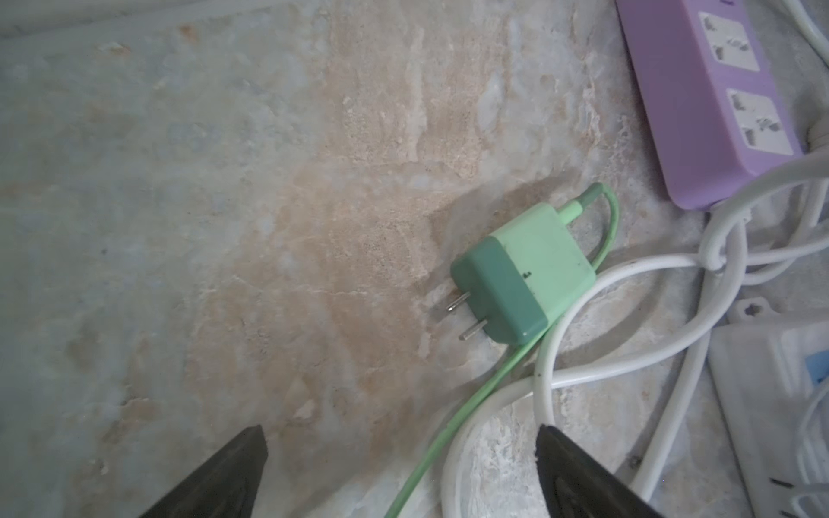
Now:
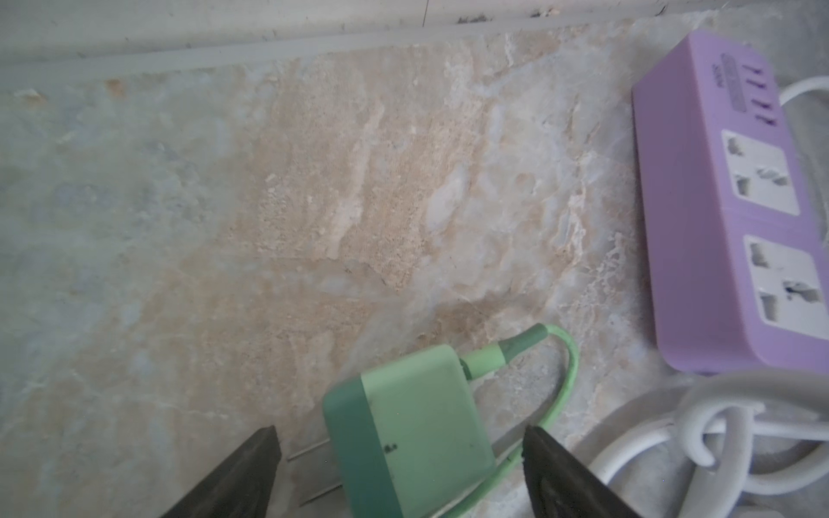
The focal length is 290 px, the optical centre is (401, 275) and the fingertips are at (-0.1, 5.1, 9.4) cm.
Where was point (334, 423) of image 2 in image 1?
[482, 266]
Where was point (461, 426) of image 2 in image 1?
[569, 253]
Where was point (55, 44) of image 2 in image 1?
out of view
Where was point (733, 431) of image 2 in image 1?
[734, 241]
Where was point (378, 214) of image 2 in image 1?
[440, 121]
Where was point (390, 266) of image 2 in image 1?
[460, 162]
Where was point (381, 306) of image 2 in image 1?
[460, 194]
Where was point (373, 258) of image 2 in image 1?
[445, 157]
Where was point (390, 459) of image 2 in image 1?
[528, 281]
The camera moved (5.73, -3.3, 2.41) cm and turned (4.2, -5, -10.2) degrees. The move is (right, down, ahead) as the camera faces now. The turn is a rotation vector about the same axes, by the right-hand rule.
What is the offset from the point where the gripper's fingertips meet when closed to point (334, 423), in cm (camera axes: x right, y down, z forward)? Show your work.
Same point in image 1: (482, 266)
Lens distortion: small
Without the rotation = (482, 266) rotated by (-4.2, 5, 10.2) degrees = (509, 304)
Parallax in x = 509 - 334 = 175 px
Pixels from centre = 509 - 401 = 108 px
Depth = (focal length × move right - pixels from centre × move ahead) / parallax = (290 × 5.73 - 108 × 2.41) / 175 = (1661.7 - 260.28) / 175 = 1401.42 / 175 = 8.0 cm
Right of the camera ≈ -1.8 cm
Down from the camera ≈ 3.8 cm
Offset = (right, down, depth) - fingertips = (-1.8, 3.8, 8.0) - (-0.1, 5.1, 9.4) = (-1.7, -1.3, -1.4) cm
Between the fingers? maybe
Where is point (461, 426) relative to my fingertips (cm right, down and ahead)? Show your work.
Same point in image 1: (569, 253)
Lens distortion: small
Without the rotation = (569, 253) rotated by (-4.2, 5, 10.2) degrees = (604, 308)
Parallax in x = 604 - 461 = 143 px
Pixels from centre = 604 - 401 = 203 px
Depth = (focal length × move right - pixels from centre × move ahead) / parallax = (290 × 5.73 - 203 × 2.41) / 143 = (1661.7 - 489.23) / 143 = 1172.47 / 143 = 8.2 cm
Right of the camera ≈ 1.7 cm
Down from the camera ≈ 4.0 cm
Offset = (right, down, depth) - fingertips = (1.7, 4.0, 8.2) - (-0.1, 5.1, 9.4) = (1.8, -1.1, -1.2) cm
Between the fingers? maybe
